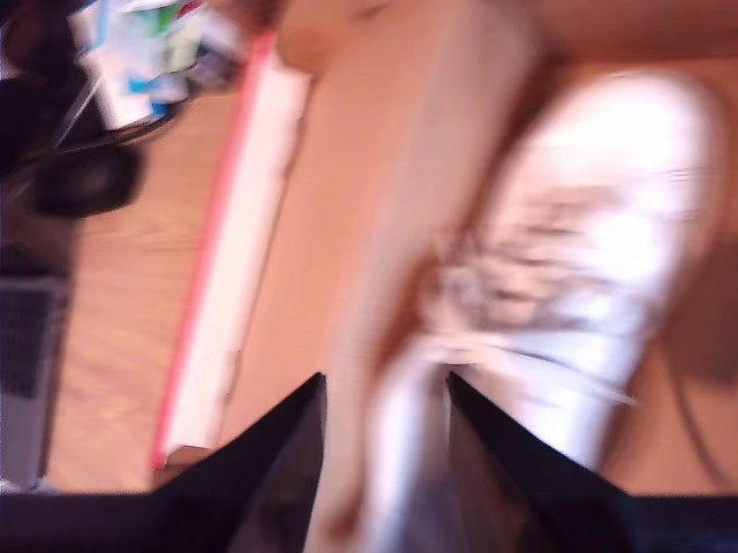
distance camera the boxed shoe at (600, 265)
I need it in centimeters. No need to be exact. Reply in plain English. Answer: By my estimate, the boxed shoe at (600, 265) is 23 centimeters from the camera.
Quick one: depth of point (511, 442), in centimeters? No need to be exact. Reply in plain English. Answer: In camera coordinates, point (511, 442) has a depth of 9 centimeters.
between point (691, 239) and point (114, 345) which is further from camera
Reply in plain English. Answer: In terms of distance to the camera, between point (691, 239) and point (114, 345) the larger belongs to point (114, 345).
How far from point (102, 269) is the boxed shoe at (600, 265), in centimeters? No need to be exact. Reply in plain English. Answer: As the crow flies, the boxed shoe at (600, 265) to point (102, 269) is 50 centimeters.
Tell me the depth offset from point (275, 72) to point (102, 269). I need it in centimeters. No need to be exact. Reply in plain English. Answer: Relative to point (275, 72), point (102, 269) is further back by 15 centimeters.
Can you tell how far point (697, 86) is from the camera, in centimeters? No need to be exact. Reply in plain English. Answer: Looking through the camera, point (697, 86) is about 26 centimeters away.
Depth estimate for point (283, 75), please. I need it in centimeters. No need to be exact. Reply in plain English. Answer: Along the camera's viewing axis, point (283, 75) is 40 centimeters out.
